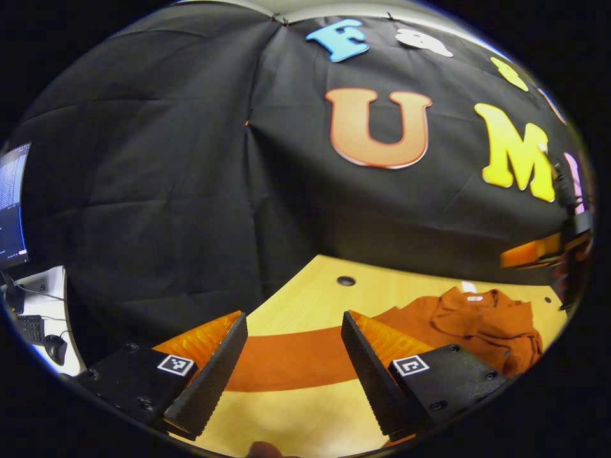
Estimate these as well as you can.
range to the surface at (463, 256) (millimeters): 458
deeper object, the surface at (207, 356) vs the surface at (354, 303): surface at (354, 303)
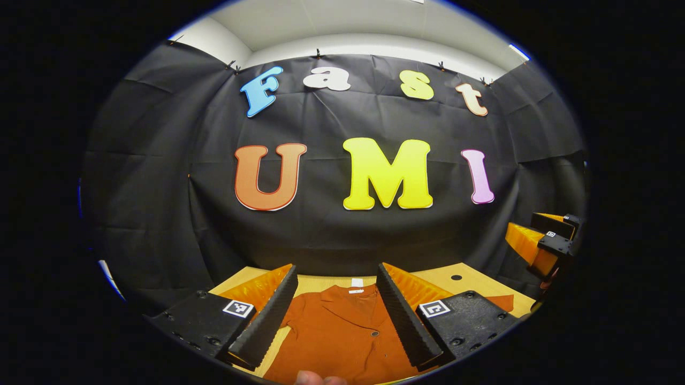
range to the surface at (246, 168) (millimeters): 606
